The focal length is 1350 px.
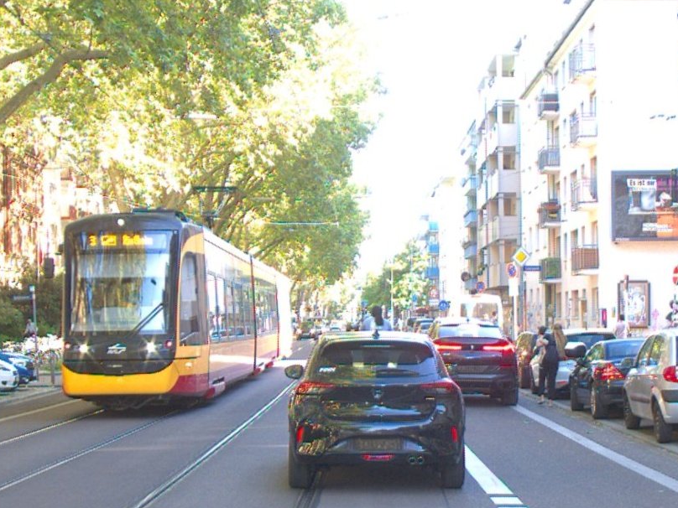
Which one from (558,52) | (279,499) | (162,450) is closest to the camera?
(279,499)

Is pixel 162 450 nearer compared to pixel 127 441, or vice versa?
pixel 162 450

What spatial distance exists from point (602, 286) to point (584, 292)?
205 inches

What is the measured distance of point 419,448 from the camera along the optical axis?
479 inches

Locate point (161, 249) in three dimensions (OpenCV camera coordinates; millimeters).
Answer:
(-3182, -77, 24506)

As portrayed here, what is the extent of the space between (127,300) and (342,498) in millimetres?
14569

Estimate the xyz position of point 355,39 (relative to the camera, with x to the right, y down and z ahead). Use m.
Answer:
(0.75, -9.42, 63.04)

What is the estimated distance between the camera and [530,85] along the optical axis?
76.4m

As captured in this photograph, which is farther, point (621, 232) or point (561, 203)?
point (561, 203)

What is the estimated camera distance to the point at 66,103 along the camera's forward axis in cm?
4278

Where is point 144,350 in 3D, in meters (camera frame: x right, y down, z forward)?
(-3.37, 1.60, 23.61)

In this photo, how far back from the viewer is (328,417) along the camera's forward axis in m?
12.2

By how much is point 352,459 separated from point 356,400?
535 mm

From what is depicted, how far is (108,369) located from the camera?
23928 mm

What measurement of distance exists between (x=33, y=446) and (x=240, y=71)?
17.4 meters

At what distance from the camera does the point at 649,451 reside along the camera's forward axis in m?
16.9

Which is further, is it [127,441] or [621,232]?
[621,232]

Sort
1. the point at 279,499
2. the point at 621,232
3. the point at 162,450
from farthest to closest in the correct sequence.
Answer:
the point at 621,232
the point at 162,450
the point at 279,499

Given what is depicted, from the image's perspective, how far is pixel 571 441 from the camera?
18.4 m

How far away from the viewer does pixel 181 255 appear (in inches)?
969

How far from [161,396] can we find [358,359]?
12.0m

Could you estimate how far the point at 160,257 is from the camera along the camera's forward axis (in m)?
24.5

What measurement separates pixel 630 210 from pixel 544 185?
18.0 m
